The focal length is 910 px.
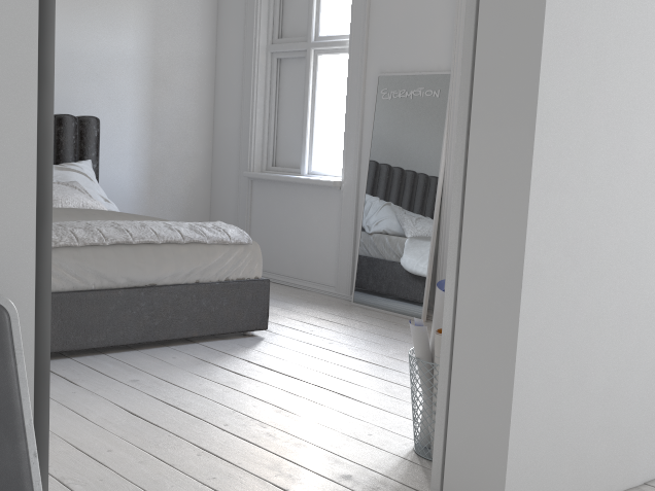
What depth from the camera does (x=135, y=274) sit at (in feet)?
14.5

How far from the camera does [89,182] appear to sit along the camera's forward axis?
616cm

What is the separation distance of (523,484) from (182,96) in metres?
5.48

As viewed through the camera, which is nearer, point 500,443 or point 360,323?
point 500,443

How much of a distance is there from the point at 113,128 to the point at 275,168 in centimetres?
126

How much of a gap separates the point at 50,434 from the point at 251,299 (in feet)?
6.10

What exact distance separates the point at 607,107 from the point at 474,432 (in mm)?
1000

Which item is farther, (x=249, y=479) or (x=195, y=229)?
(x=195, y=229)

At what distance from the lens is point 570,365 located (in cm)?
263

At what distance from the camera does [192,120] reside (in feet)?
24.6

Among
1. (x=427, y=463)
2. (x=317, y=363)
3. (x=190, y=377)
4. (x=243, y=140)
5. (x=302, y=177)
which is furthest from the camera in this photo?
(x=243, y=140)

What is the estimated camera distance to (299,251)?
6813 mm

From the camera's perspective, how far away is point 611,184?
8.70ft

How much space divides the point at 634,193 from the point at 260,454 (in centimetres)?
149

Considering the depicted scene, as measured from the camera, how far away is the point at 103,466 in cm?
290

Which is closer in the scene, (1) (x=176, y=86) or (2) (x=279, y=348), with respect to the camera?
(2) (x=279, y=348)

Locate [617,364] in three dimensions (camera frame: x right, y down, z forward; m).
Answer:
(0.90, 0.37, 2.79)

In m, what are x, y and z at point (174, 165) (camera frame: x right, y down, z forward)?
(-1.23, -0.65, 7.43)

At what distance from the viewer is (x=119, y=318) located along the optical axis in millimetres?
4414

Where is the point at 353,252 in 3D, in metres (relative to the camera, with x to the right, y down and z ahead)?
(0.18, 0.05, 6.33)

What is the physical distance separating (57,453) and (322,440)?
912 millimetres

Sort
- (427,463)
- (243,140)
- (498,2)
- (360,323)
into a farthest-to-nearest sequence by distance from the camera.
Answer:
(243,140)
(360,323)
(427,463)
(498,2)

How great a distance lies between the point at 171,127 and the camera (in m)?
7.38
